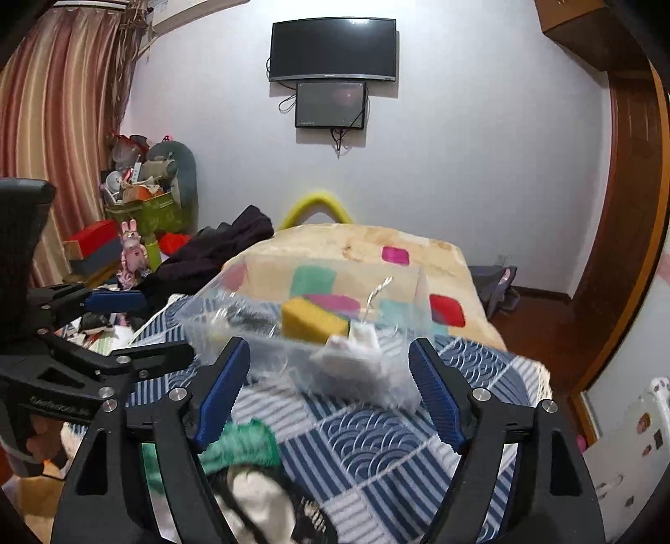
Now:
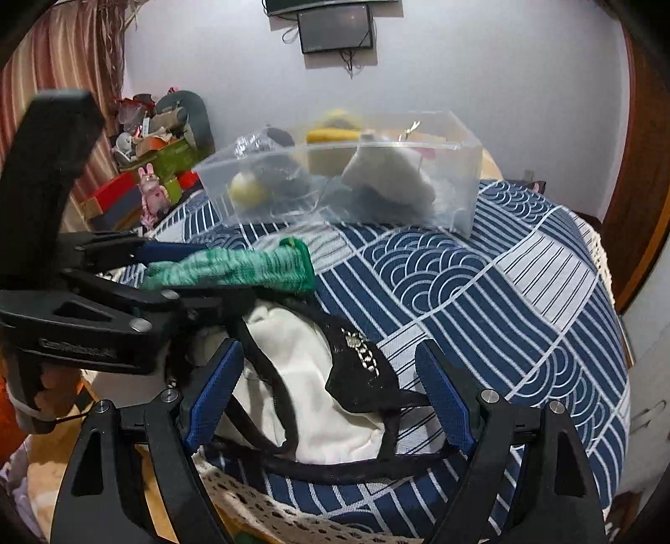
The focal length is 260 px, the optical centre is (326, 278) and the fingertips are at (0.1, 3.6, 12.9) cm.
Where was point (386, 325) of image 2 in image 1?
[333, 489]
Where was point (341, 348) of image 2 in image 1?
[301, 514]
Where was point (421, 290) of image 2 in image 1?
[364, 462]
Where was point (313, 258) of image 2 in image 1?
[280, 427]
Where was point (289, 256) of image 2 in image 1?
[260, 442]
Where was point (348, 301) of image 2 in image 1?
[306, 466]
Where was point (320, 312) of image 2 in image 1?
[285, 478]
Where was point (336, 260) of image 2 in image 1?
[299, 430]
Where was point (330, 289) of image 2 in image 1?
[292, 455]
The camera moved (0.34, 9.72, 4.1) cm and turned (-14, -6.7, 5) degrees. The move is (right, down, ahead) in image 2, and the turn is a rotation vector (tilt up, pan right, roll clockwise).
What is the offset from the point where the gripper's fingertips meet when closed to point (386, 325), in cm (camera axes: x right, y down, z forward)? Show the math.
Match in image 1: (333, 489)
Lens distortion: too large to triangulate
Depth by eye ≈ 15.0 cm
Right of the camera ≈ 3.6 cm
Down from the camera ≈ 2.8 cm
Offset = (right, down, depth) − fingertips = (3.6, 2.8, 15.0) − (0.1, 3.6, 12.9) = (3.5, -0.8, 2.1) cm
If I closed now, would that point be between the fingertips? no
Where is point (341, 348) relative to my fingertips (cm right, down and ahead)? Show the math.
Match in image 1: (301, 514)
Lens distortion: too large to triangulate
Depth by eye ≈ 12.0 cm
Right of the camera = (x − centre x) × depth ÷ focal length = (341 − 326) × 12.0 ÷ 260 = 0.7 cm
Down from the camera = (y − centre y) × depth ÷ focal length = (348 − 278) × 12.0 ÷ 260 = 3.2 cm
Offset = (right, down, depth) − fingertips = (0.7, 3.2, 12.0) − (0.1, 3.6, 12.9) = (0.6, -0.4, -0.9) cm
If I closed now, would that point be between the fingertips? yes
